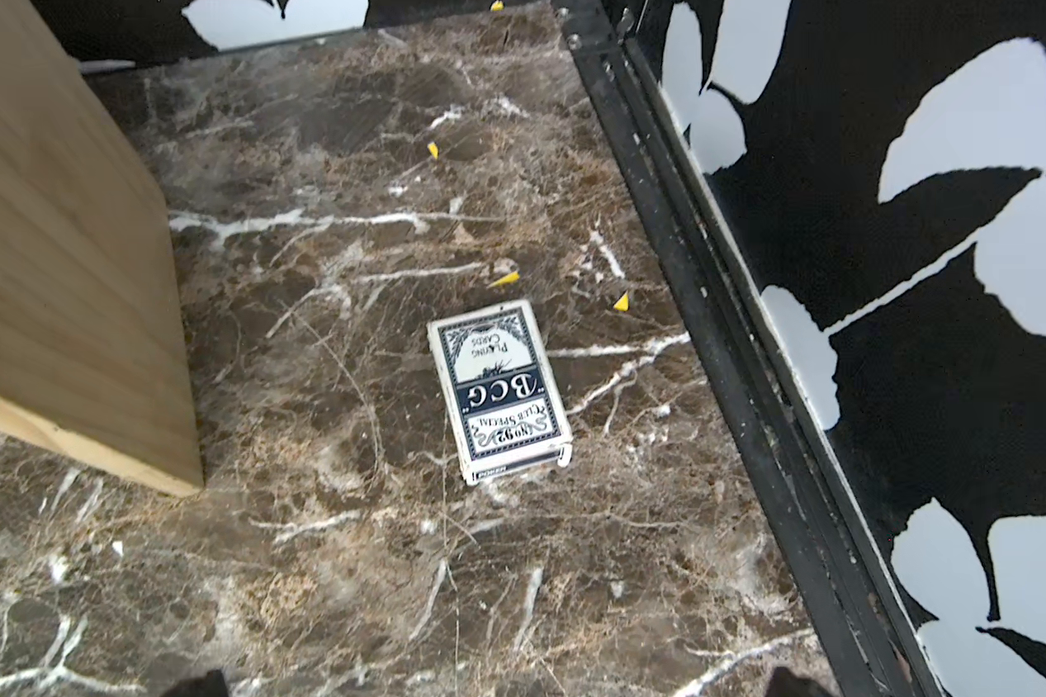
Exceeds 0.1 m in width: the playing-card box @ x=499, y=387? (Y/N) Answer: N
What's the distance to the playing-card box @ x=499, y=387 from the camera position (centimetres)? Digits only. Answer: 32.8
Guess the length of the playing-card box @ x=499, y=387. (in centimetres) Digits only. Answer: 9.4
